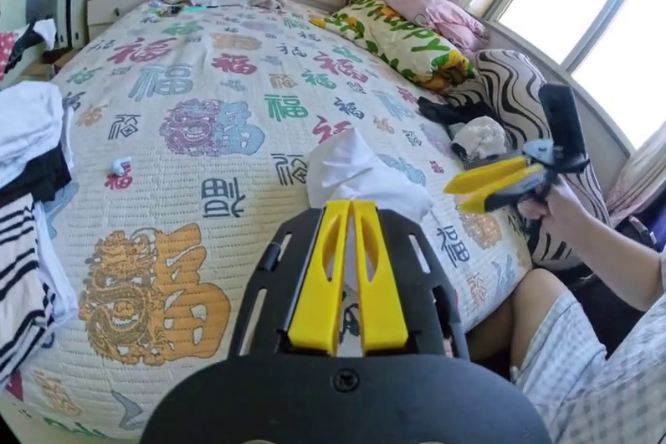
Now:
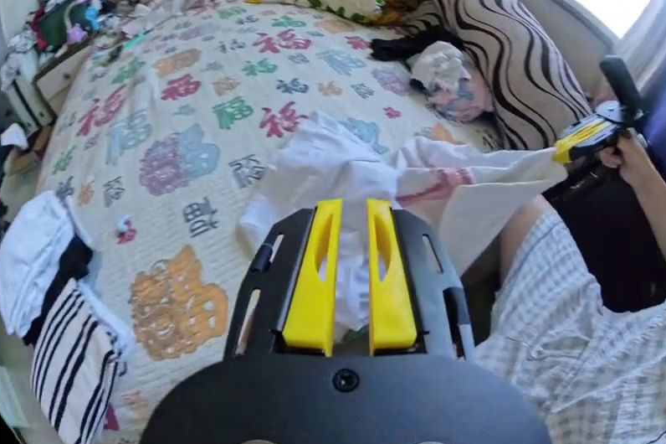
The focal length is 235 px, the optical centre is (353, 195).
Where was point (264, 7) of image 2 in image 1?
[326, 33]
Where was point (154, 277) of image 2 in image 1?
[134, 246]
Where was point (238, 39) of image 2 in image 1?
[300, 49]
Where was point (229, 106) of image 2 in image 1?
[283, 101]
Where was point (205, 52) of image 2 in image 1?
[266, 45]
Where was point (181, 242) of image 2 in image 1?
[187, 217]
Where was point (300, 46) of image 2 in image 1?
[358, 77]
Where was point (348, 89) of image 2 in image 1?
[399, 131]
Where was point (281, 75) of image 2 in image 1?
[339, 95]
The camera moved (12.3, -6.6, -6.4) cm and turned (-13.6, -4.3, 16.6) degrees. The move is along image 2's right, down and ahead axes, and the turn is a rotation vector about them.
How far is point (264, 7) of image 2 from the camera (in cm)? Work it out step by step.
In image 1: (326, 33)
Lens distortion: too large to triangulate
Depth by eye ≈ 100.4 cm
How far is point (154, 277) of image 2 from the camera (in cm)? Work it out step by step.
In image 1: (134, 246)
Lens distortion: too large to triangulate
Depth by eye ≈ 33.3 cm
